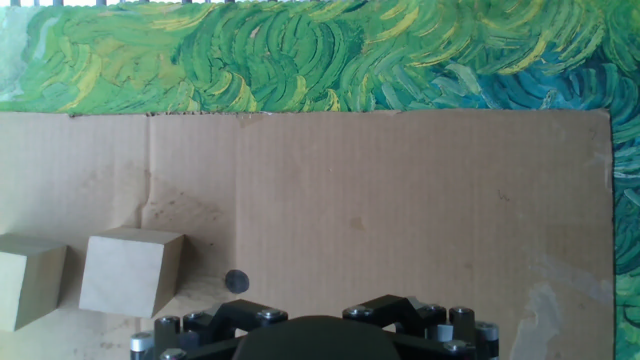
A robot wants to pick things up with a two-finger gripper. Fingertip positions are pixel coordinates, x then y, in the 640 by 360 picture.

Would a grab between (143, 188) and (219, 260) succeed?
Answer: No

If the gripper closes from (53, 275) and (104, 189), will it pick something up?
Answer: No

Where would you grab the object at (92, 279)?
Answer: [[98, 232], [174, 306]]

